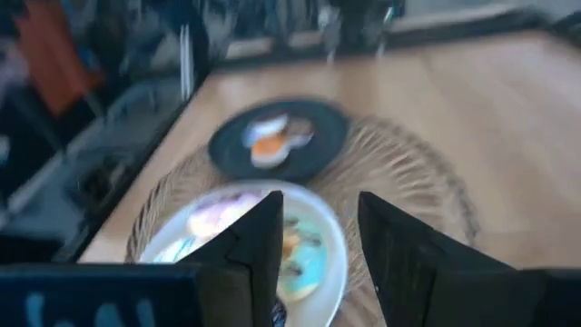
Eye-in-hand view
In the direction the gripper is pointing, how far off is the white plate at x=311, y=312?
0.075 metres
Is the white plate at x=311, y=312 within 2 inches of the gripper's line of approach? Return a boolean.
false
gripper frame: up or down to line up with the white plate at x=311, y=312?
down
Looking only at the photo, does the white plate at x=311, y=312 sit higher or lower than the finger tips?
lower
